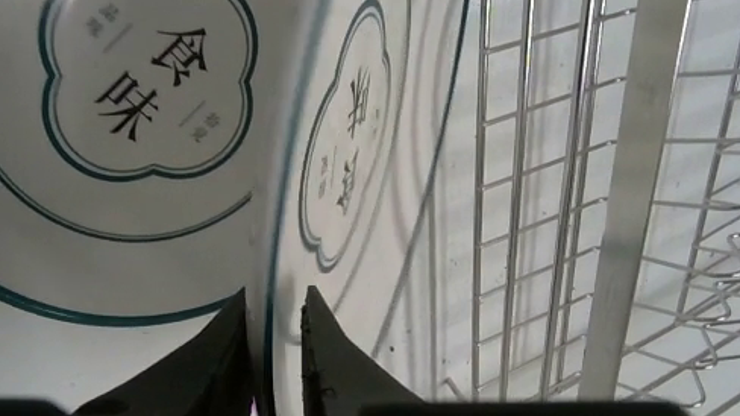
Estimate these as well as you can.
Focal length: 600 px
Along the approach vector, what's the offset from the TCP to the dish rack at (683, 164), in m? 0.187 m or so.
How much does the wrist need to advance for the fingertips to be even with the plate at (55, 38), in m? 0.075 m ahead.
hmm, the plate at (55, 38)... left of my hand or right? I'd say left.
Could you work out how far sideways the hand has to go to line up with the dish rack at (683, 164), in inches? Roughly 9.6 in right.
